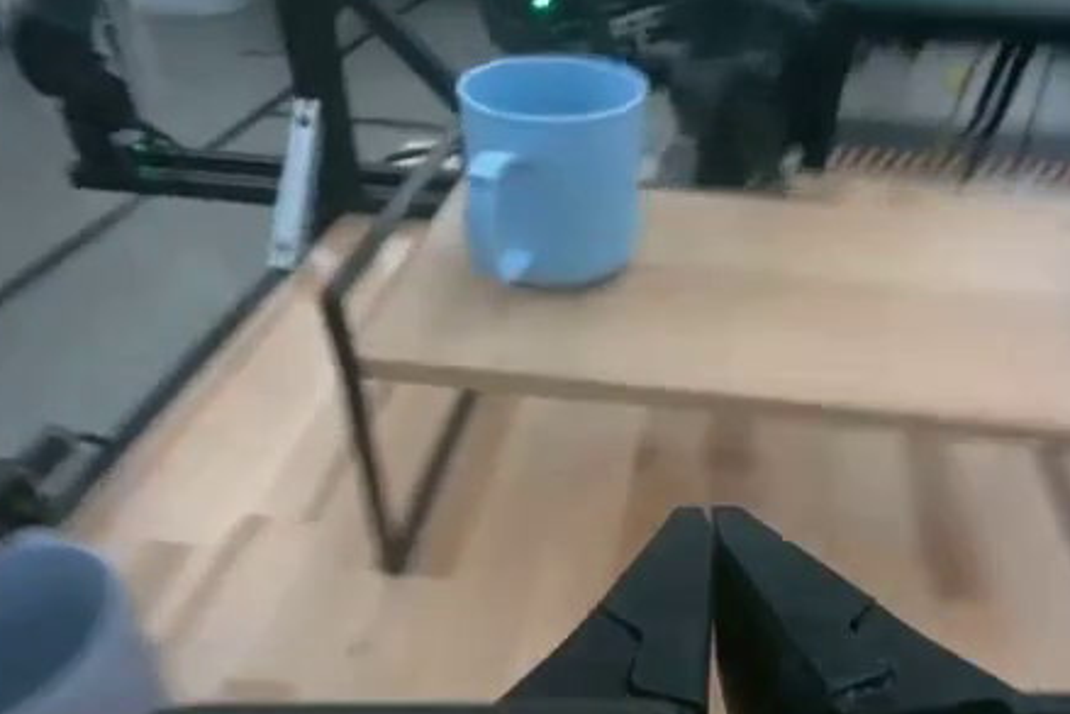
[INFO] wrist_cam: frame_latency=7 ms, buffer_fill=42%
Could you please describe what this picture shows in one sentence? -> A dark gripper points towards a small wooden shelf with a light blue mug on top, while another bluish cup is partly visible at the lower left.
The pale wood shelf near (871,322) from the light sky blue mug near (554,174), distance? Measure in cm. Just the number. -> 16.3
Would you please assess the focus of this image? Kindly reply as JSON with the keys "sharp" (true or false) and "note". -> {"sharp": false, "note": "The image is soft and somewhat blurry."}
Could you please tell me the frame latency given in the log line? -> The frame latency in the log line is 7 ms.
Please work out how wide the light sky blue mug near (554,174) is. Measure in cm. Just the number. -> 7.8
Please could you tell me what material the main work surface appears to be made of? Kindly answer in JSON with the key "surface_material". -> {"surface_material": "wood"}
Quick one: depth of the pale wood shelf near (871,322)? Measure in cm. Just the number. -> 37.5
